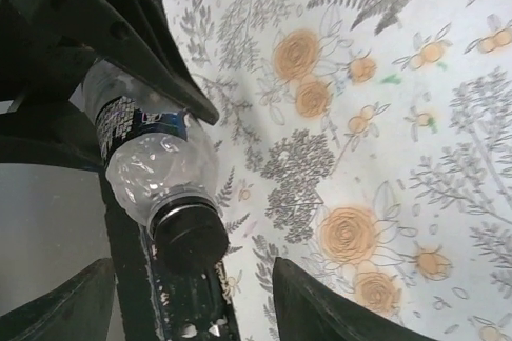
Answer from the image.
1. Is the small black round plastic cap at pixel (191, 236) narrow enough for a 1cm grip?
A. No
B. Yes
A
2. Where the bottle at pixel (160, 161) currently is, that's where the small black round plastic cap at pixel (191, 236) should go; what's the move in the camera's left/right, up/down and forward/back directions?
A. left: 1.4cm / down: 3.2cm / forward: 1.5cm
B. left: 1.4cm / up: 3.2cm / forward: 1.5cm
B
